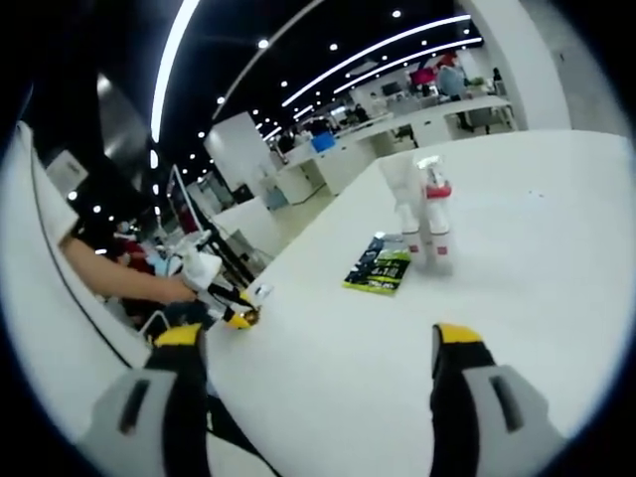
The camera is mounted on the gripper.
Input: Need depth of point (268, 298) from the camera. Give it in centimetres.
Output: 47.0 centimetres
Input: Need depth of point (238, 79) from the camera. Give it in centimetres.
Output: 263.8 centimetres
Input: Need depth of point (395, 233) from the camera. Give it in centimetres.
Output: 43.7 centimetres
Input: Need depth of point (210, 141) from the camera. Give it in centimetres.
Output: 387.8 centimetres
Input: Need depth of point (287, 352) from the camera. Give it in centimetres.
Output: 30.5 centimetres
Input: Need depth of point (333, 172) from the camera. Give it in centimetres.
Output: 294.1 centimetres
